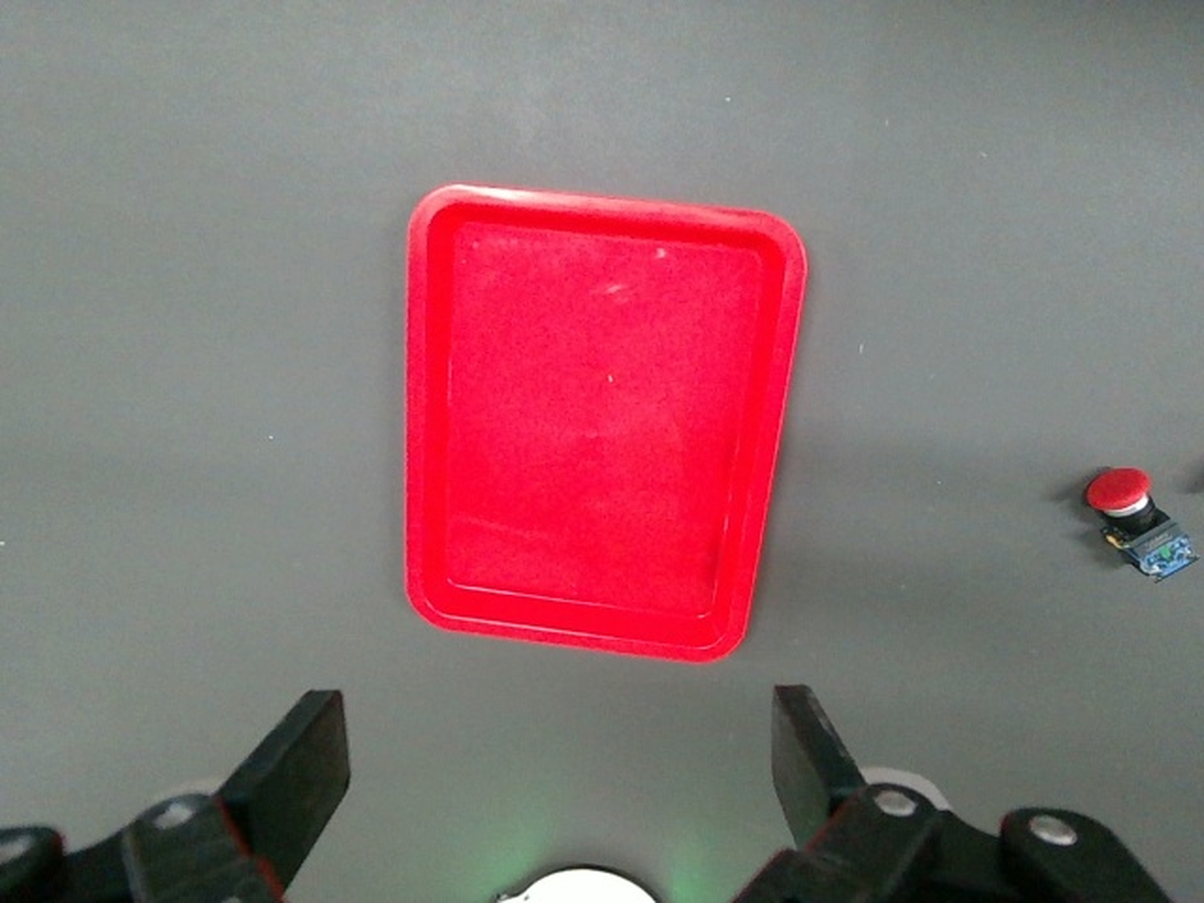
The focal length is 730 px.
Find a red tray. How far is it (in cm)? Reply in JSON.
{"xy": [599, 343], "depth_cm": 52.4}
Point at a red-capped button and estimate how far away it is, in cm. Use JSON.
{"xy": [1122, 488], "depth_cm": 49.8}
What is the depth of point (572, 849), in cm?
66.8
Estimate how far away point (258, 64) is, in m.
0.490
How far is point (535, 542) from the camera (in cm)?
57.6
